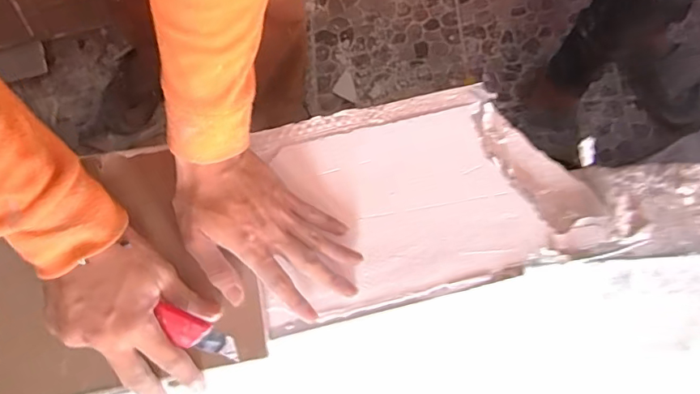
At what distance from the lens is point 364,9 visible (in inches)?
43.04

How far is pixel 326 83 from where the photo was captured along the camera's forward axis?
104.1 centimetres

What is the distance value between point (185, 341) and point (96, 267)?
0.286 ft

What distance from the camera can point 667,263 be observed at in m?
0.480

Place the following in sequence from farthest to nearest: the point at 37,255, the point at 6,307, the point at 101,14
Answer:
the point at 101,14 > the point at 6,307 > the point at 37,255

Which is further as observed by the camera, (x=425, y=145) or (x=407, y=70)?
(x=407, y=70)

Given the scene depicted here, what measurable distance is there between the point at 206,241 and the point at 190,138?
0.295 feet

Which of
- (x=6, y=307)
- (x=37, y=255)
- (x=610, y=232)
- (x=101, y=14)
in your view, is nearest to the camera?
(x=37, y=255)

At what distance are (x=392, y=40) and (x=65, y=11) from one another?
0.676 meters

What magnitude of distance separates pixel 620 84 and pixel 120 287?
41.81 inches

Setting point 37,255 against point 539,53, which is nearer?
point 37,255

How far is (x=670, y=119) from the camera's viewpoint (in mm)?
1020

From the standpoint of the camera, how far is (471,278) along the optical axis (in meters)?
0.462

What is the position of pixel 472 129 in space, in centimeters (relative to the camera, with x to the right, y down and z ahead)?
(12.7, -7.0, 50.7)

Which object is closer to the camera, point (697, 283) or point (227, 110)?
point (227, 110)

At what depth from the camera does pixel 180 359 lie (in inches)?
15.08

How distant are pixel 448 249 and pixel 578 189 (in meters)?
0.149

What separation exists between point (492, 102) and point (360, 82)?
0.556 metres

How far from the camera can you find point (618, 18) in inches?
30.22

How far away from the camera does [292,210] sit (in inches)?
17.72

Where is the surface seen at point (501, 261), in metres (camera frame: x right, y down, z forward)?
(0.145, 0.062, 0.467)

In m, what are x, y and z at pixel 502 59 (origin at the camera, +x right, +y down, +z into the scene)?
(0.334, -0.300, 1.068)

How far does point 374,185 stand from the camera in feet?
1.600
